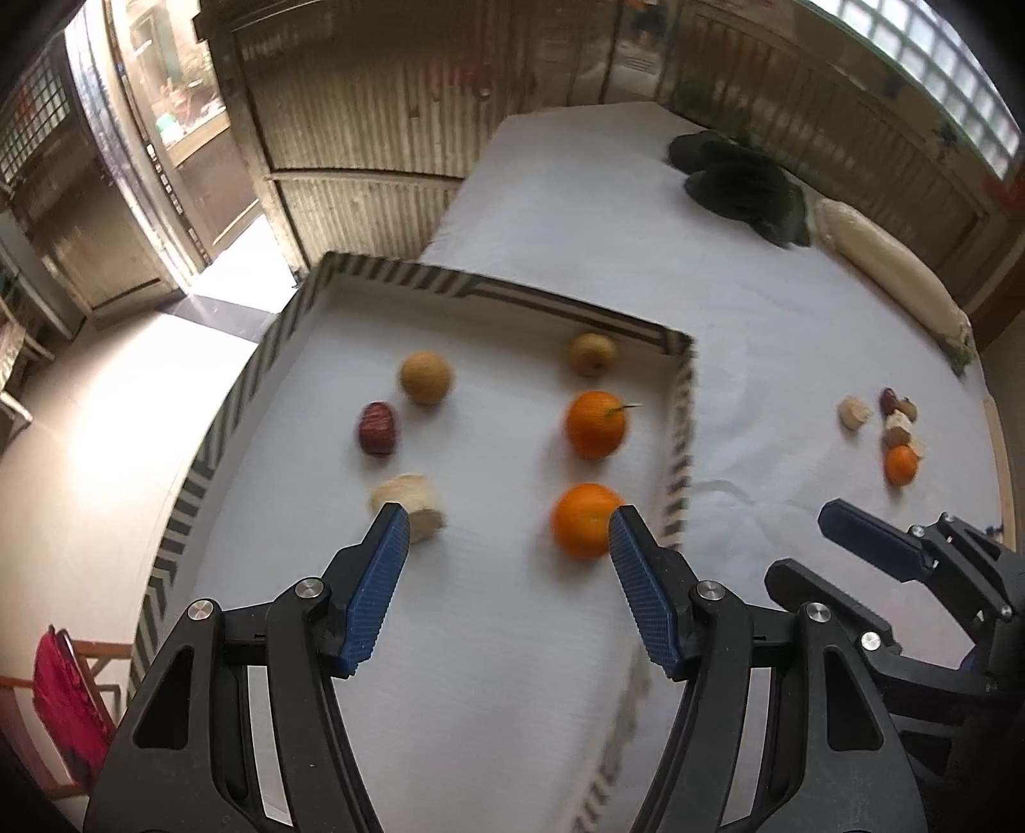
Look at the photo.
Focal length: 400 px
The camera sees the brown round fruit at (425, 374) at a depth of 19 cm.
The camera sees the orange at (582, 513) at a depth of 16 cm.
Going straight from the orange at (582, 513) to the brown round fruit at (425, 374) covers 10 cm.
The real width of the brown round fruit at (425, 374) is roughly 3 cm.
